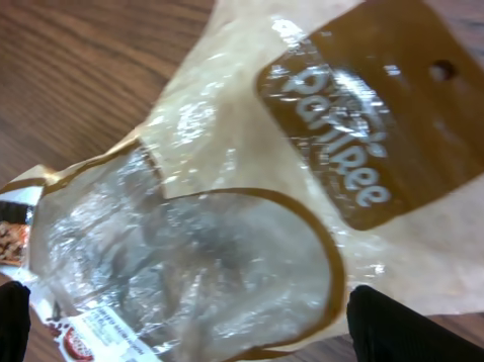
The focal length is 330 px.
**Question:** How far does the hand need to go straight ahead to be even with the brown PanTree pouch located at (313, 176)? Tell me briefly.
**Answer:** 3.7 centimetres in the pointing direction.

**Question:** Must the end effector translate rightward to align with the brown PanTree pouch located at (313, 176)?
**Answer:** Yes

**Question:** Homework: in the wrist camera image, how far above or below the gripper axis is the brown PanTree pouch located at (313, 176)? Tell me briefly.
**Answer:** 2.3 centimetres up.

